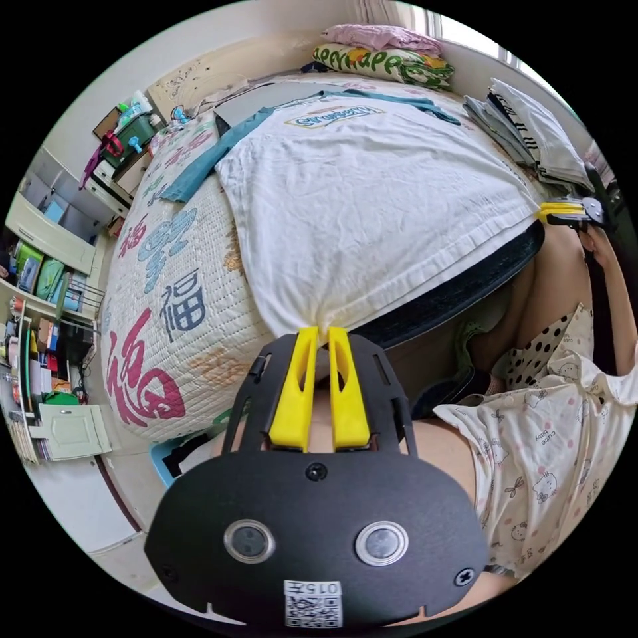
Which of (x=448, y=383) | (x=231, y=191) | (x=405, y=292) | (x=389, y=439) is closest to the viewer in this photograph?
(x=389, y=439)

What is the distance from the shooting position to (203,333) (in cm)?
19.9

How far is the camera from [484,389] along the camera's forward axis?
12.45 inches

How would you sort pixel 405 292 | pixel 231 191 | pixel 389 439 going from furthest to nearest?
pixel 231 191
pixel 405 292
pixel 389 439

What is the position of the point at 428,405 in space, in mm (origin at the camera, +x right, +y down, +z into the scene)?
(371, 279, 560)

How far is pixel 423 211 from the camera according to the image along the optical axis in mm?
193

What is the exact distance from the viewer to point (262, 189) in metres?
0.230

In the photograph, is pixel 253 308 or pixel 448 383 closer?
pixel 253 308

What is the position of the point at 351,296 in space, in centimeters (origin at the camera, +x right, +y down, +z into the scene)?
(2.9, -3.0, 18.8)

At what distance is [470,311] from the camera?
25.69 inches

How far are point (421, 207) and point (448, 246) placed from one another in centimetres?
6.3

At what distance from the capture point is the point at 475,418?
0.782 feet

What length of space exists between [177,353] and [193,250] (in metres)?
0.163

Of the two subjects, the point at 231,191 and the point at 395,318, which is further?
the point at 231,191

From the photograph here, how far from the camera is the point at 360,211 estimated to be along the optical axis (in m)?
0.200

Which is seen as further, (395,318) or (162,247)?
(162,247)

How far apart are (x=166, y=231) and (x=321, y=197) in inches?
12.93

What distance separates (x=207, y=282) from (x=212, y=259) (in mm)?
38

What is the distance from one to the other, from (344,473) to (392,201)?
268 mm

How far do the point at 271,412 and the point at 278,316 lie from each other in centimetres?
12.9

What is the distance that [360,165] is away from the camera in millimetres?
216

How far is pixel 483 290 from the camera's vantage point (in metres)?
0.186

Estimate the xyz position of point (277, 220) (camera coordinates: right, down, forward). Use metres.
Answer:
(-0.057, -0.133, 0.212)
